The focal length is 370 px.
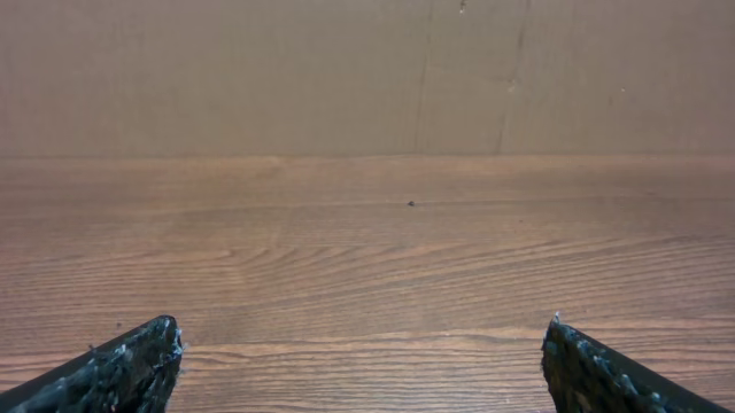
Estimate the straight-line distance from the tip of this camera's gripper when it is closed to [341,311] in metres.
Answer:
0.24

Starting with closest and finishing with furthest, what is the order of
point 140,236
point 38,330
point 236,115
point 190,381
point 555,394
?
point 555,394 < point 190,381 < point 38,330 < point 140,236 < point 236,115

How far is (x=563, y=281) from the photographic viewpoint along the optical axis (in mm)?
368

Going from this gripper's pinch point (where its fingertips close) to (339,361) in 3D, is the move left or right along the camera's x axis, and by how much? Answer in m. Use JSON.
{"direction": "left", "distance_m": 0.021}

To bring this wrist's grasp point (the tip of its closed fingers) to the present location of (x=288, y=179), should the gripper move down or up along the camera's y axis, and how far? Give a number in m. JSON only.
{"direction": "up", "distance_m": 0.074}

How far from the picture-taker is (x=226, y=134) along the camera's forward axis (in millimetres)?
591

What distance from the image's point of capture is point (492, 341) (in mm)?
302

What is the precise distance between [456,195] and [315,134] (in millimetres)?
248

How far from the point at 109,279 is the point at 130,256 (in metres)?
0.03

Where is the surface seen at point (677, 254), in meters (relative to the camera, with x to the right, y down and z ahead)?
(0.345, 0.053, 0.414)

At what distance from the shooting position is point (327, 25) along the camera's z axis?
1.739ft

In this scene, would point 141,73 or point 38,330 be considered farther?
point 141,73

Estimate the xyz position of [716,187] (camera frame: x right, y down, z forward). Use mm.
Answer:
(526, -30, 560)

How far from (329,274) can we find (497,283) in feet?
0.54

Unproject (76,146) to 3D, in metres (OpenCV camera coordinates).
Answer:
(-0.458, -0.095, 0.578)

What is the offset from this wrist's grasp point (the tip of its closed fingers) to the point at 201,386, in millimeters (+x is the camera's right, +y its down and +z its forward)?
(-117, 92, 165)

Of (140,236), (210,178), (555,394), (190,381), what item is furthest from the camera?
(210,178)

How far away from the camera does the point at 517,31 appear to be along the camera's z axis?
0.56 m

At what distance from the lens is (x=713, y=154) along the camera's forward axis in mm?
683

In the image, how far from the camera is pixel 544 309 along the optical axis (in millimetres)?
335

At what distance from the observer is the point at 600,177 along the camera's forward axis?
0.58 meters

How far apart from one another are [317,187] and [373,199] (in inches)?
3.24

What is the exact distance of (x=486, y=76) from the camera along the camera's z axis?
23.05 inches

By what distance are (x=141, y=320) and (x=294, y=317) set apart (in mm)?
126

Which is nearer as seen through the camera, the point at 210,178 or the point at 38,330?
the point at 38,330

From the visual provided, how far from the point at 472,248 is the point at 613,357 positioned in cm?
34.5

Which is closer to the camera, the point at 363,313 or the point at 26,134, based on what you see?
the point at 363,313
